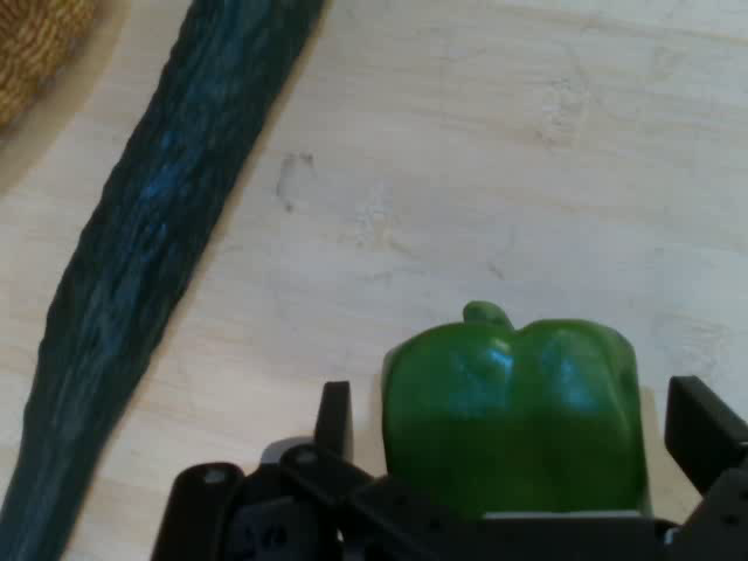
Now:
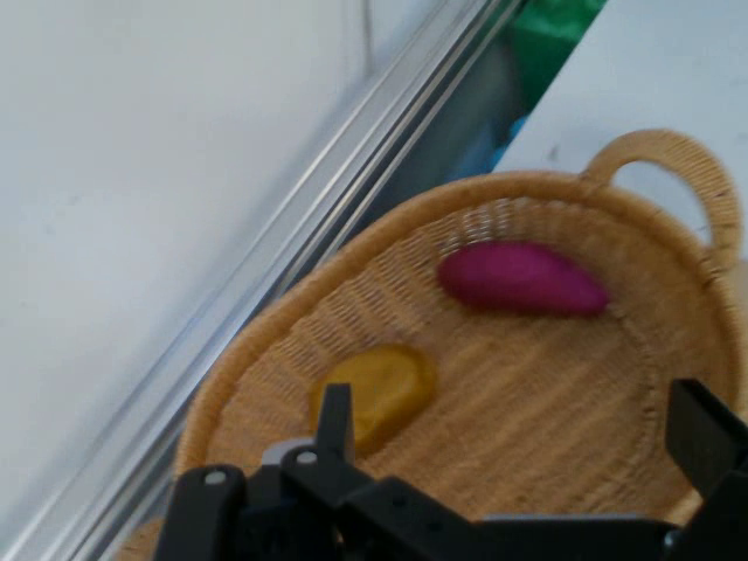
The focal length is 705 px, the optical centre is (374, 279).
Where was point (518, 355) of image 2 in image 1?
out of view
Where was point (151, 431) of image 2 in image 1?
out of view
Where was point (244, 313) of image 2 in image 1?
out of view
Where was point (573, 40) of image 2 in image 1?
out of view
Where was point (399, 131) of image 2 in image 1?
out of view
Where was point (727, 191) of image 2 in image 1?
out of view
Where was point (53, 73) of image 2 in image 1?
out of view
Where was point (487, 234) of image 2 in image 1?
out of view
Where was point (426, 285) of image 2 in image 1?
out of view
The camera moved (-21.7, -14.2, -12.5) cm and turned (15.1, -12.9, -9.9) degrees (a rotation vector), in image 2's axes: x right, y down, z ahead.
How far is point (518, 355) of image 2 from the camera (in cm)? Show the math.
Same point in image 1: out of view, so can't triangulate
Depth ~ 49.4 cm
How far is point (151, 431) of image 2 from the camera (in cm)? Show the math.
Same point in image 1: out of view, so can't triangulate
Depth ~ 57.5 cm
